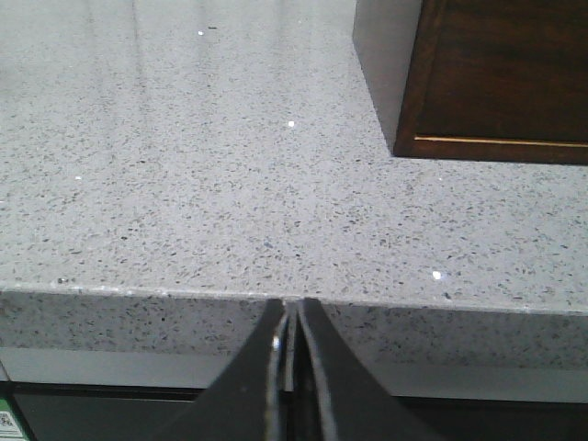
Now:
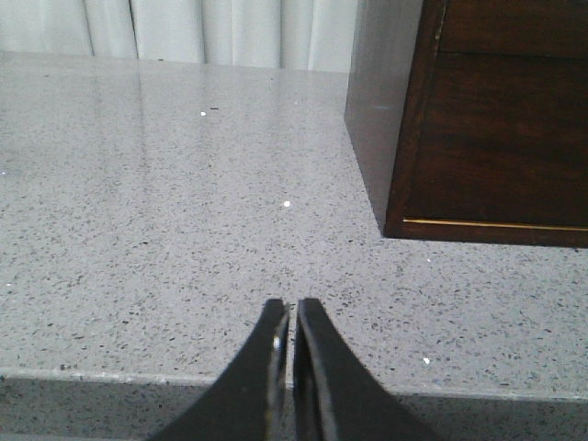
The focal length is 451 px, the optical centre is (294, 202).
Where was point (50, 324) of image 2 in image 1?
[45, 240]
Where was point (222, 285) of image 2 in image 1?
[224, 203]
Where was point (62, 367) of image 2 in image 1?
[60, 281]
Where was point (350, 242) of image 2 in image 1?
[358, 161]
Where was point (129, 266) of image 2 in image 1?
[126, 184]
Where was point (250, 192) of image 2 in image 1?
[252, 112]
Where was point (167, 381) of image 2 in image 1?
[169, 294]
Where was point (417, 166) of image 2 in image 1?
[433, 77]
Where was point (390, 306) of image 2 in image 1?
[400, 223]
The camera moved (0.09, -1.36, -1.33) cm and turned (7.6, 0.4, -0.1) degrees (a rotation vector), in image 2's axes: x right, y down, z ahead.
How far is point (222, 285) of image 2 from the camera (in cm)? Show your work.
Same point in image 1: (224, 203)
Lens distortion: small
Without the rotation = (224, 203) rotated by (-7.6, -0.4, 0.1) degrees = (220, 263)
Parallax in y = 263 − 285 = -22 px
Pixels from centre = 263 − 202 = 61 px
Depth = (focal length × move down − pixels from centre × move ahead) / parallax = (451 × (-1.36) − 61 × (-1.33)) / (-22) = (-613.36 − (-81.13)) / (-22) = -532.23 / (-22) = 24.2 cm
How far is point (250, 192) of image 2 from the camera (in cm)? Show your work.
Same point in image 1: (252, 112)
Lens distortion: small
Without the rotation = (252, 112) rotated by (-7.6, -0.4, 0.1) degrees = (250, 173)
Parallax in y = 173 − 192 = -19 px
Pixels from centre = 173 − 202 = -29 px
Depth = (focal length × move down − pixels from centre × move ahead) / parallax = (451 × (-1.36) − (-29) × (-1.33)) / (-19) = (-613.36 − 38.57) / (-19) = -651.93 / (-19) = 34.3 cm
